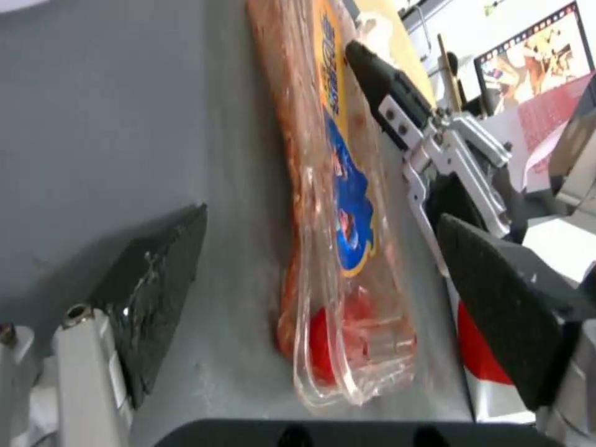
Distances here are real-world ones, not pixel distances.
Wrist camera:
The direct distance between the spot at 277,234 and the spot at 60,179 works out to 3.6 in.
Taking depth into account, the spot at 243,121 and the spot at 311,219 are 2.2 in apart.
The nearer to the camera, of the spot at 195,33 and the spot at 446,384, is the spot at 195,33.
